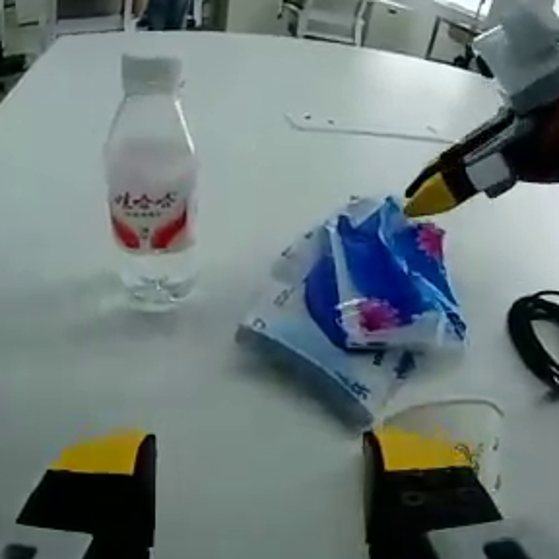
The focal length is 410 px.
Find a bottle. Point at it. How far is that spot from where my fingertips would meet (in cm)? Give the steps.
Where the fingertips would meet: at (253, 415), depth ~ 12.4 cm
Bottle: at (152, 154), depth ~ 20.0 cm
Ahead = object depth - fingertip depth = 20.0 - 12.4 = 7.6 cm
Right of the fingertips ~ -5.3 cm
Down from the fingertips ~ -10.3 cm
Total distance = sqrt(ahead**2 + right**2 + down**2) = sqrt(7.6**2 + (-5.3)**2 + (-10.3)**2) = 13.9 cm
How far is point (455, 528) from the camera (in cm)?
6.2
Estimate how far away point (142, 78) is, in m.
0.179
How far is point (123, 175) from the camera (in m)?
0.204
